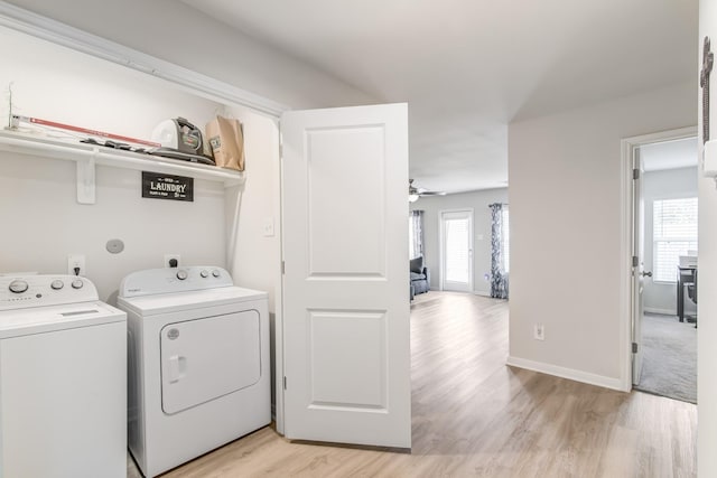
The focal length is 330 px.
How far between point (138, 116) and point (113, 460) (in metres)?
2.07

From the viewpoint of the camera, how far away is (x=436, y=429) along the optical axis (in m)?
2.11

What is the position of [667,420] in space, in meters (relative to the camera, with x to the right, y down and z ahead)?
(2.06, 1.21, 2.21)

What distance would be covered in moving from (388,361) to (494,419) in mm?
965

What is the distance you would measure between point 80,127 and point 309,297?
70.4 inches

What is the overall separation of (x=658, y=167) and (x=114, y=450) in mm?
7120

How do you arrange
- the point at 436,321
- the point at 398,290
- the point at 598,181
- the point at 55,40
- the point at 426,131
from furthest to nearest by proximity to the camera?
the point at 436,321, the point at 426,131, the point at 598,181, the point at 398,290, the point at 55,40

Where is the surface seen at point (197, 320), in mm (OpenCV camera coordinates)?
(-887, 451, 1822)

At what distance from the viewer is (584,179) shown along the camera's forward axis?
2.81 metres

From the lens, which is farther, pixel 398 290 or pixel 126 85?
pixel 126 85

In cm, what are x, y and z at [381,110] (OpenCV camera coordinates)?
(13, -73, 187)

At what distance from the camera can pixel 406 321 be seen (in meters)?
1.87

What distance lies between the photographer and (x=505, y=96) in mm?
2611

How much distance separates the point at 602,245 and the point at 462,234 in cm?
531

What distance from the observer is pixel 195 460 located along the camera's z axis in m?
1.81

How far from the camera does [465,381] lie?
2.82 m

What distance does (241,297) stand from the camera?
202cm

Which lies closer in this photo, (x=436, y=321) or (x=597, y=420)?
(x=597, y=420)

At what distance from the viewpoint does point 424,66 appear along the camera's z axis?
2164 mm

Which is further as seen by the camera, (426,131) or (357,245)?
(426,131)

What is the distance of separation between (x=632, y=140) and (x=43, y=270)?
4.10 meters

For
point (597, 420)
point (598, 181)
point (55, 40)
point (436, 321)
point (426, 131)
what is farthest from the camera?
point (436, 321)

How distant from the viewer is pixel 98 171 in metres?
2.07
